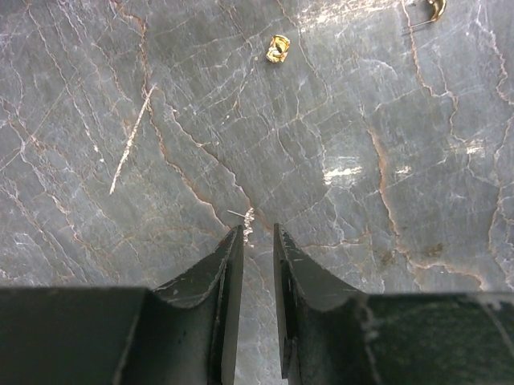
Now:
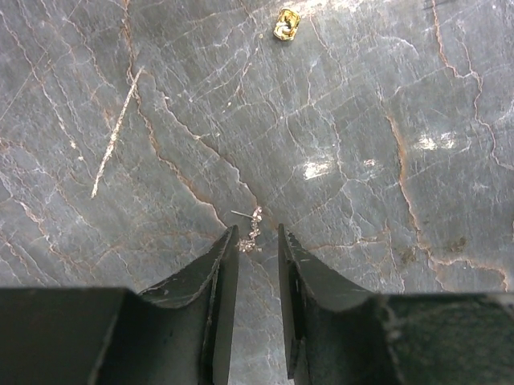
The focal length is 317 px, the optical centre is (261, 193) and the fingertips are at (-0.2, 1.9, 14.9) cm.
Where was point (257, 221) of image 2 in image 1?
[250, 220]
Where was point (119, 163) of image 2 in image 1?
[133, 165]
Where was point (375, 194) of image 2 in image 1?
[357, 200]
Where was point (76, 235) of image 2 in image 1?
[96, 226]
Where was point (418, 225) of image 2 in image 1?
[397, 230]
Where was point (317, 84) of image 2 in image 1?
[305, 101]
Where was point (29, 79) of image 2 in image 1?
[63, 93]
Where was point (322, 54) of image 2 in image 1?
[309, 75]
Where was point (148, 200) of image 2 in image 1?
[156, 198]
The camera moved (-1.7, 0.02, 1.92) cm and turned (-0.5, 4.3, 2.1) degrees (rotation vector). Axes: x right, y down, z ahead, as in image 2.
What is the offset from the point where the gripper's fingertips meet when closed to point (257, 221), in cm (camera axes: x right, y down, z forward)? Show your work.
Match in image 1: (250, 220)
Lens distortion: small
Corrected for the turn = (250, 220) rotated by (0.5, -4.3, -2.1) degrees = (227, 218)
Parallax in x = 227 - 257 = -30 px
Pixels from centre = 227 - 261 = -34 px
Depth = (focal length × move right - pixels from centre × move ahead) / parallax = (317 × (-1.7) - (-34) × 1.92) / (-30) = (-538.9 - (-65.28)) / (-30) = -473.62 / (-30) = 15.8 cm
Right of the camera = (x - centre x) × depth / focal length = (257 - 261) × 15.8 / 317 = -0.2 cm
Down from the camera = (y - centre y) × depth / focal length = (221 - 193) × 15.8 / 317 = 1.4 cm
Offset = (right, down, depth) - fingertips = (-0.2, 1.4, 15.8) - (-0.2, 1.9, 14.9) = (0.0, -0.5, 0.9) cm
Between the fingers? maybe
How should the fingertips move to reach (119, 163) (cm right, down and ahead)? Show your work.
Match in image 1: (133, 165)
Lens distortion: small
Corrected for the turn = (133, 165) rotated by (0.5, -4.3, -2.1) degrees = (103, 167)
Parallax in x = 103 - 119 = -16 px
Pixels from centre = 103 - 261 = -158 px
Depth = (focal length × move right - pixels from centre × move ahead) / parallax = (317 × (-1.7) - (-158) × 1.92) / (-16) = (-538.9 - (-303.36)) / (-16) = -235.54 / (-16) = 14.7 cm
Right of the camera = (x - centre x) × depth / focal length = (119 - 261) × 14.7 / 317 = -6.6 cm
Down from the camera = (y - centre y) × depth / focal length = (163 - 193) × 14.7 / 317 = -1.4 cm
Offset = (right, down, depth) - fingertips = (-6.6, -1.4, 14.7) - (-0.2, 1.9, 14.9) = (-6.4, -3.3, -0.2) cm
Between the fingers? no
